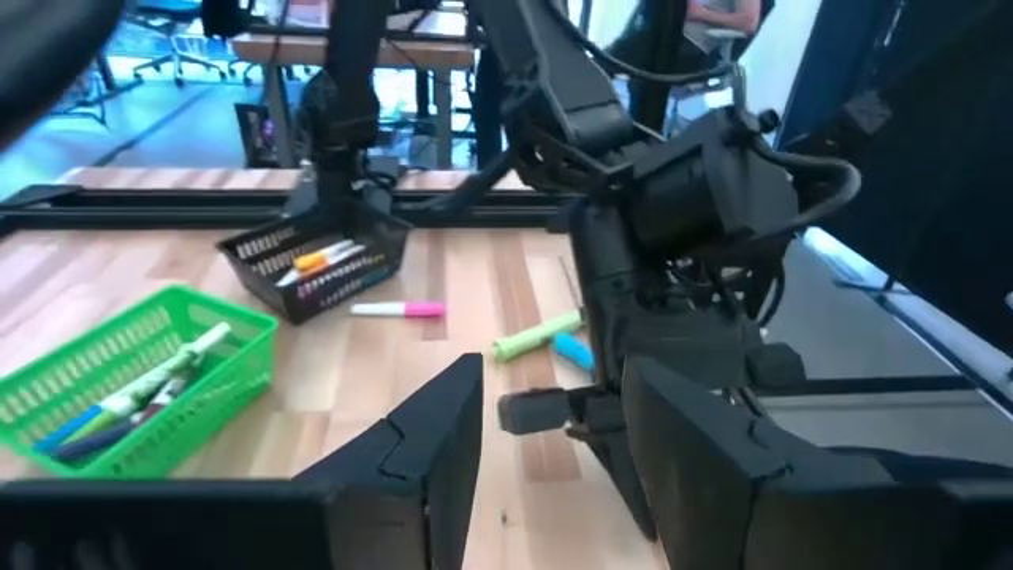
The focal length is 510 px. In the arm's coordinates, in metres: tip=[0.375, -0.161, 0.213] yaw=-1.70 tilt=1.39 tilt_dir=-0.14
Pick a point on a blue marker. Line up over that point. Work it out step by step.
Blue marker: at (572, 349)
Spot straight below the gripper: below the picture
Offset right in the picture: about 0.046 m
Offset up in the picture: about 0.268 m
Picture right, in the arm's axes = (cos(yaw), sin(yaw)) = (cos(-1.70), sin(-1.70)) = (-0.129, -0.992)
Picture up, in the arm's axes = (-sin(yaw), cos(yaw)) = (0.992, -0.129)
Move = offset right * picture right + offset up * picture up = 0.046 * (-0.129, -0.992) + 0.268 * (0.992, -0.129) = (0.260, -0.080) m
Target = tip + move = (0.375, -0.161) + (0.260, -0.080) = (0.635, -0.241) m
Distance to move = sqrt(0.260^2 + (-0.080)^2) = 0.272 m
Already lined up (within 0.02 m)? 0.272 >= 0.02, so no
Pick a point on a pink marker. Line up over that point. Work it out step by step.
Pink marker: at (368, 309)
Spot straight below the gripper: below the picture
Offset right in the picture: about -0.142 m
Offset up in the picture: about 0.324 m
Picture right, in the arm's axes = (cos(yaw), sin(yaw)) = (cos(-1.70), sin(-1.70)) = (-0.129, -0.992)
Picture up, in the arm's axes = (-sin(yaw), cos(yaw)) = (0.992, -0.129)
Move = offset right * picture right + offset up * picture up = -0.142 * (-0.129, -0.992) + 0.324 * (0.992, -0.129) = (0.340, 0.099) m
Target = tip + move = (0.375, -0.161) + (0.340, 0.099) = (0.715, -0.062) m
Distance to move = sqrt(0.340^2 + 0.099^2) = 0.354 m
Already lined up (within 0.02 m)? 0.354 >= 0.02, so no
